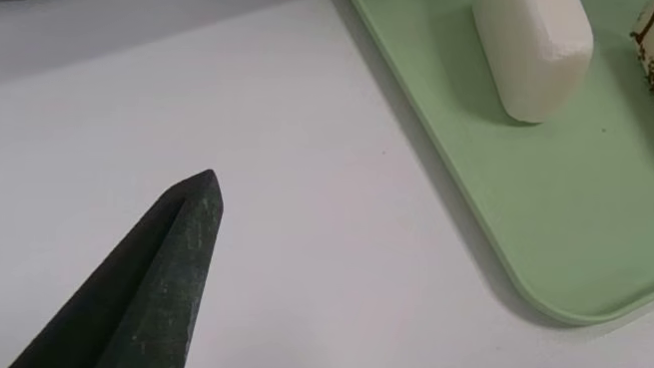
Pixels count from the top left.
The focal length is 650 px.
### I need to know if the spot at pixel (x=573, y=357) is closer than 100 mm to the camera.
no

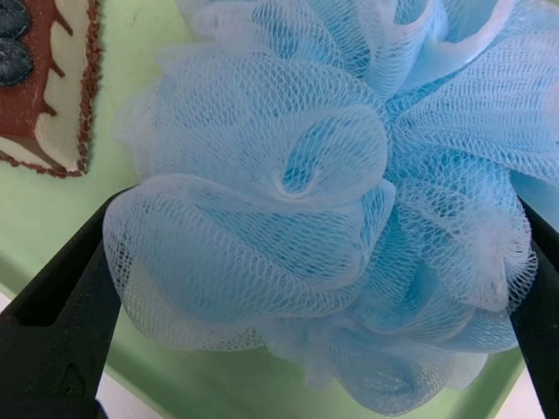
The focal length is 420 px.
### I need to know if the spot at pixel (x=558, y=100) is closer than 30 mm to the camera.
no

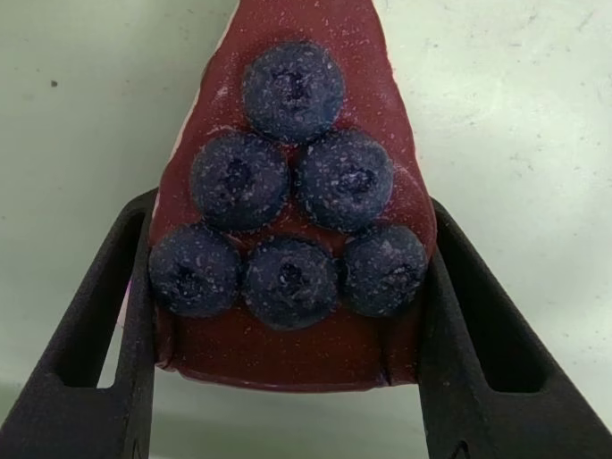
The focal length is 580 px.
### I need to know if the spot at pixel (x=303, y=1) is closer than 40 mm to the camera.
no

